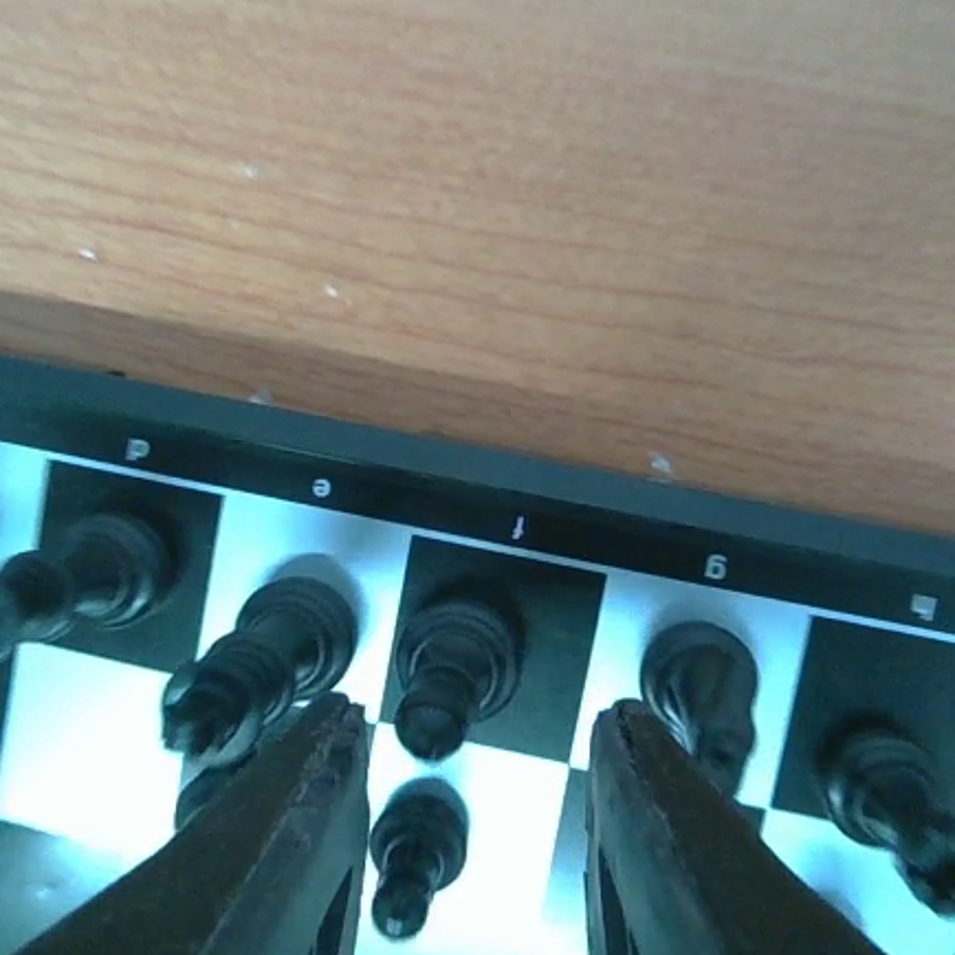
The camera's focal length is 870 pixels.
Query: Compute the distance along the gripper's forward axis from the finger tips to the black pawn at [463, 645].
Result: 3.4 centimeters in the pointing direction.
